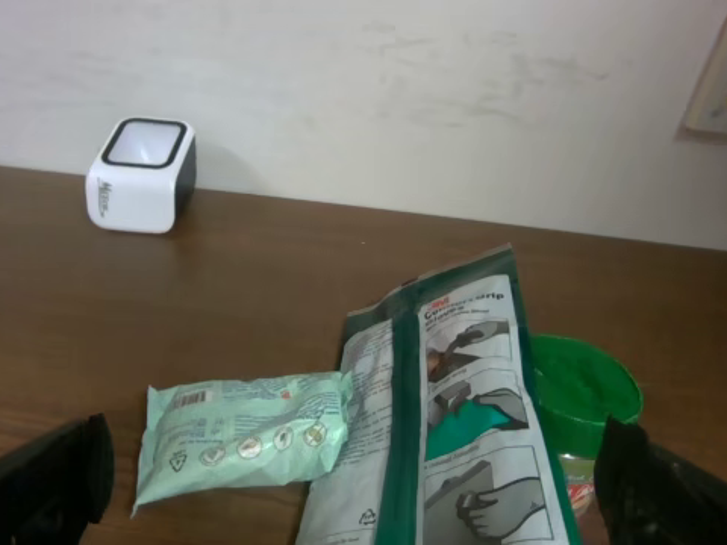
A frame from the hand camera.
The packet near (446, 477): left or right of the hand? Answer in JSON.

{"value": "right"}

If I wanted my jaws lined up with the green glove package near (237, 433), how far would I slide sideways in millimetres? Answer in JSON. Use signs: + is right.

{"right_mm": -58}

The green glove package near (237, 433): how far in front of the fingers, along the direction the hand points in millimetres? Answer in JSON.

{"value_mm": 132}

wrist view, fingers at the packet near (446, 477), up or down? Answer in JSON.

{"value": "down"}

